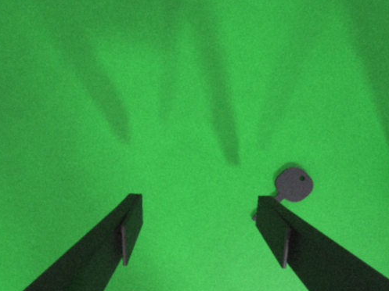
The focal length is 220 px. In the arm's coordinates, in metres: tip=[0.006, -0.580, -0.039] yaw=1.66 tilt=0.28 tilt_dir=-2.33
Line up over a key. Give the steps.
Key: pixel (292, 185)
Going straight down, the gripper lands at: (206, 197)
Error right in the image ≈ 0.066 m
Error up in the image ≈ 0.013 m
Image right, in the arm's axes = (cos(yaw), sin(yaw)) = (cos(1.66), sin(1.66)) = (-0.089, 0.996)
Image up, in the arm's axes = (-sin(yaw), cos(yaw)) = (-0.996, -0.089)
Move = error right · image right + error up · image up = 0.066 · (-0.089, 0.996) + 0.013 · (-0.996, -0.089) = (-0.019, 0.065) m
New position = tip + move = (0.006, -0.580) + (-0.019, 0.065) = (-0.013, -0.515) m
Length of the move = √((-0.019)² + 0.065²) = 0.068 m
Lined up before the move (within 0.02 m)? 0.068 ≥ 0.02, so no
